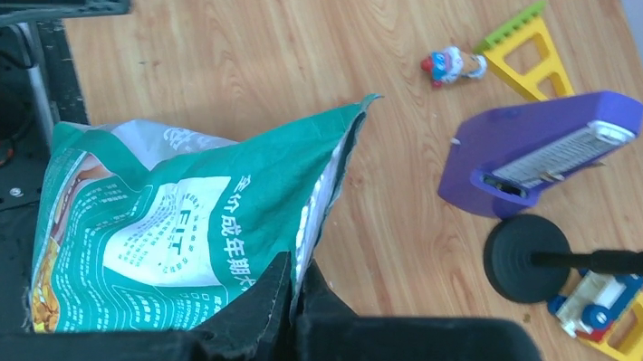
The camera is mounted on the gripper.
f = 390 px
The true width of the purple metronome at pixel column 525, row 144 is 82mm.
